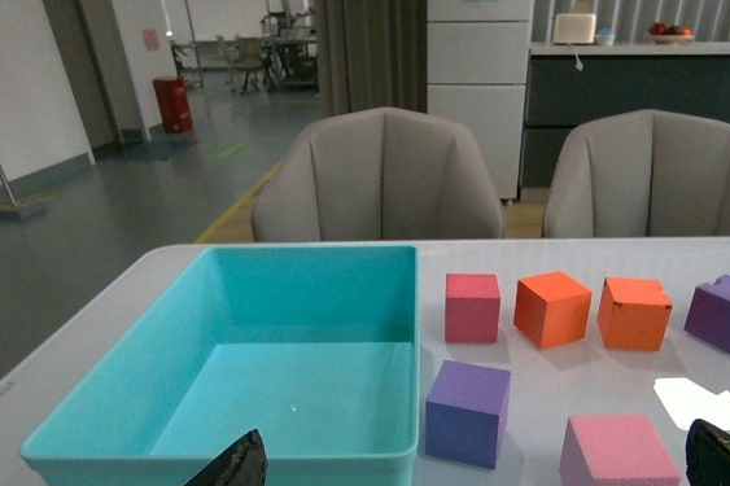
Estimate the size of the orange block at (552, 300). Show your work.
Actual span: about 8.5 cm
Opposite edges: (547, 346), (556, 272)
Span in the image = sqrt((556 - 547)^2 + (346 - 272)^2) = 75 px
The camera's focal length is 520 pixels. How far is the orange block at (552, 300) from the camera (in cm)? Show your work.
Depth = focal length * actual span / span in the image = 520 * 8.5 / 75 = 58.9 cm
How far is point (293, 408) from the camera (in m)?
0.489
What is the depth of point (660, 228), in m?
0.969
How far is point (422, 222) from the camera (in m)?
0.984
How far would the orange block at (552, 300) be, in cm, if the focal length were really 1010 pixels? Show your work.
Depth = focal length * actual span / span in the image = 1010 * 8.5 / 75 = 114.5 cm
